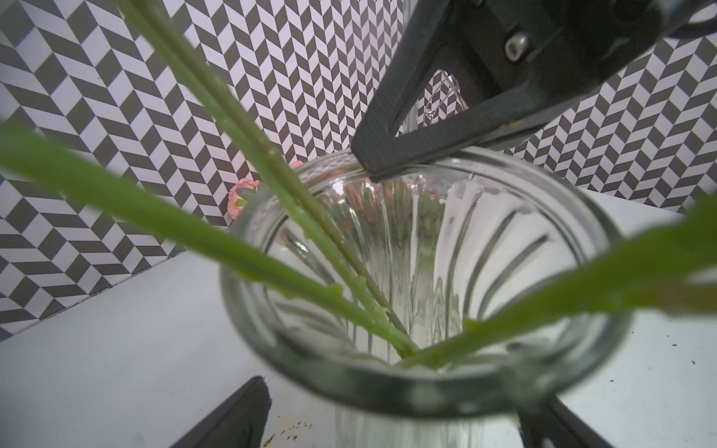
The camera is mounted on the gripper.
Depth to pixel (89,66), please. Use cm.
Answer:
about 30.4 cm
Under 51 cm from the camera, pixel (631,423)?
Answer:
yep
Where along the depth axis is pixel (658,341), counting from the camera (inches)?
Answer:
about 10.5 in
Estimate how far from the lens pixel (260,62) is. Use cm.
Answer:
about 44.4 cm
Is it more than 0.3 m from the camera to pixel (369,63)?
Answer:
yep
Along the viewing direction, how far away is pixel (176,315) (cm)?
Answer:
about 31.6 cm
